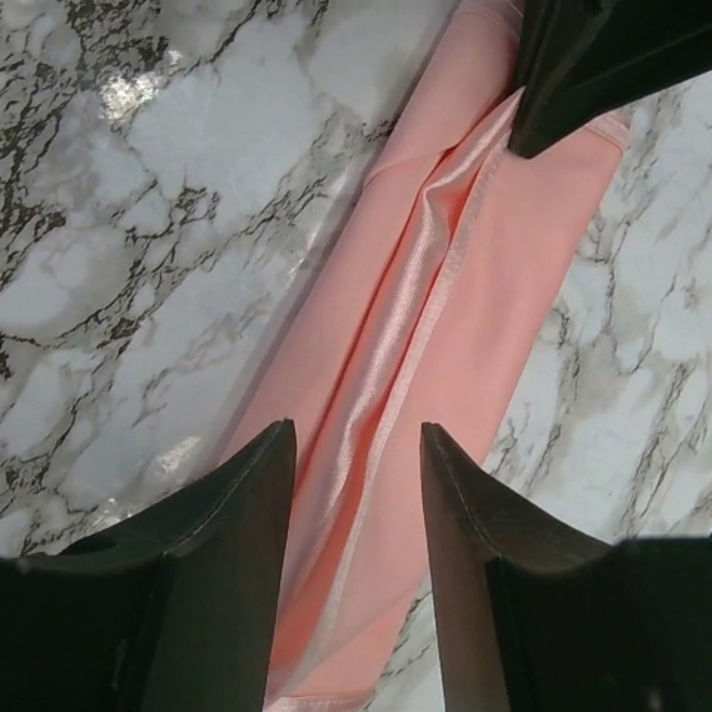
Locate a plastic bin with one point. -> Not in frame.
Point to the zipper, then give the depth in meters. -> No zipper visible.
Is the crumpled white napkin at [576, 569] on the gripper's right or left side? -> No crumpled white napkin visible.
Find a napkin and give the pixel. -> [479, 282]
